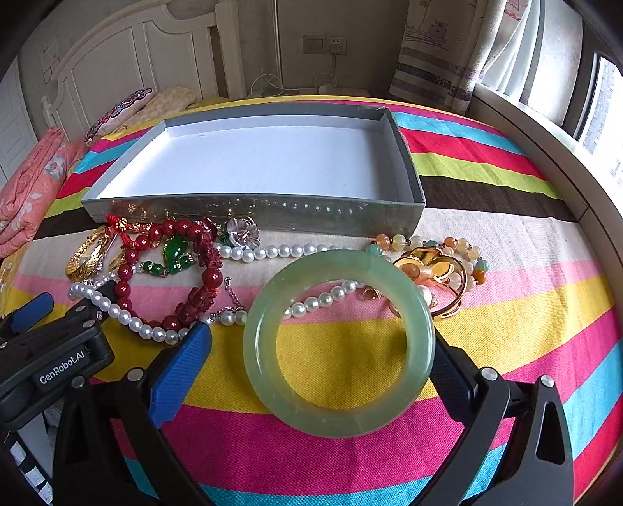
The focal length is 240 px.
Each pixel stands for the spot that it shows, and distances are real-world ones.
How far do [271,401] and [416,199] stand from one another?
131 mm

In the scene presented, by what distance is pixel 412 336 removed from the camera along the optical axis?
0.281 feet

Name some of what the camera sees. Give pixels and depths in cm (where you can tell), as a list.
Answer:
- green jade bangle (339,343)
- gold cuff (440,280): 12.5 cm
- green stone pendant (175,249): 13.9 cm
- dark red bead bracelet (212,278)
- silver flower brooch (241,234): 13.7 cm
- pastel bead bracelet (448,245)

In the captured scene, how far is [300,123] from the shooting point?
0.801ft

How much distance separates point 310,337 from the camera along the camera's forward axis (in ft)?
0.371

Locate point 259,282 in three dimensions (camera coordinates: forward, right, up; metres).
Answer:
(0.132, -0.030, -0.014)

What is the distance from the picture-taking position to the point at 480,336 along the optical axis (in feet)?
0.354

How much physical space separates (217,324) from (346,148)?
0.189 meters

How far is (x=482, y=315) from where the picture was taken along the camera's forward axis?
11.5cm

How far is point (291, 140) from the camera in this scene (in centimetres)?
22.5

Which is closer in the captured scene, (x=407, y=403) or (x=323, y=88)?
(x=407, y=403)

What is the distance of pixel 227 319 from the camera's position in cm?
11.5

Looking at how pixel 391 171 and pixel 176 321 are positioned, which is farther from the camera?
pixel 391 171

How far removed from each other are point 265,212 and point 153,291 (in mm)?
89

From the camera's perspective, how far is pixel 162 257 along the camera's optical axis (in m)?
0.143

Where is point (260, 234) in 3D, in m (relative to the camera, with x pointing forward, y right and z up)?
(0.152, -0.034, 0.015)

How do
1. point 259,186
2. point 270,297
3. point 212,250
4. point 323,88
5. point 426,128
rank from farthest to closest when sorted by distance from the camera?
1. point 323,88
2. point 426,128
3. point 259,186
4. point 212,250
5. point 270,297

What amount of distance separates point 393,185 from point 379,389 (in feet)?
0.472
